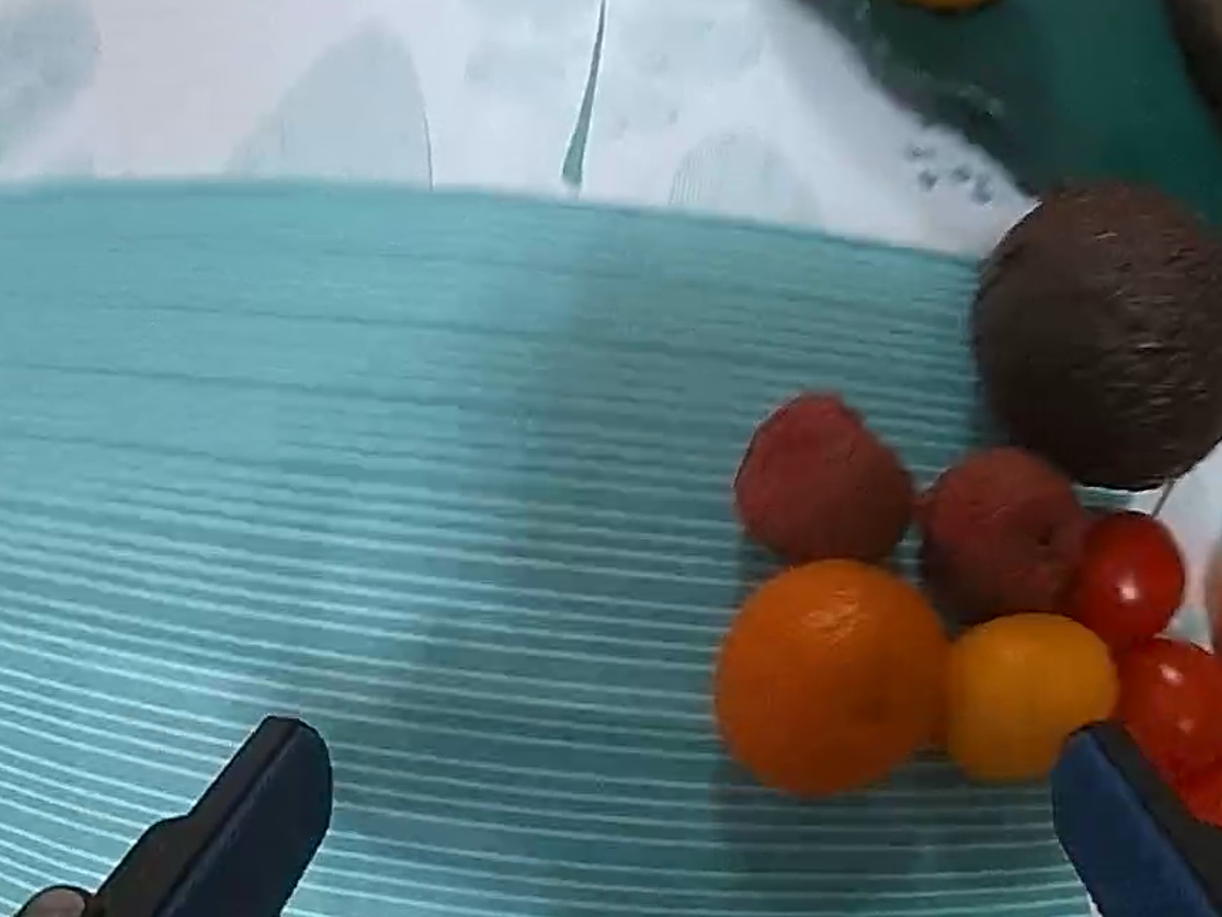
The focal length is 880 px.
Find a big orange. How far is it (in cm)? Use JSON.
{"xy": [830, 663], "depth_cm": 12.8}
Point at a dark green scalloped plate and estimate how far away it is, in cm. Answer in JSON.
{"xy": [1068, 80], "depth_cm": 21.6}
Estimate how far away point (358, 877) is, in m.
0.14
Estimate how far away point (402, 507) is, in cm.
16.3
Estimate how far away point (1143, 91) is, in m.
0.22
